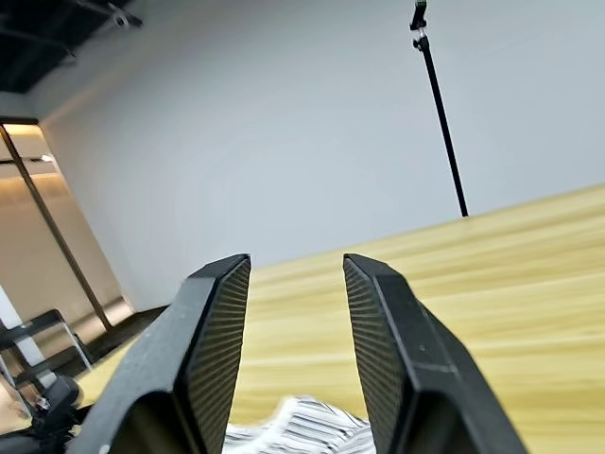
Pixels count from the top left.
At what distance from the camera does point (277, 422) appear? Reply in plain English.
=> The depth is 33.8 cm.
Of point (304, 351) and point (385, 278), is the latter farther from the camera? (yes/no)
=> No.
Say which is nearer to the lens: point (243, 259) or point (515, 267). Reply in plain English.
=> Point (243, 259) is in front.
How far back from the lens is point (310, 410)? Reply in plain English.
=> Its depth is about 33.2 cm.
Please compute the straight-line distance between point (515, 267) and point (243, 259). Reply in plain English.
=> I get 53.5 cm.
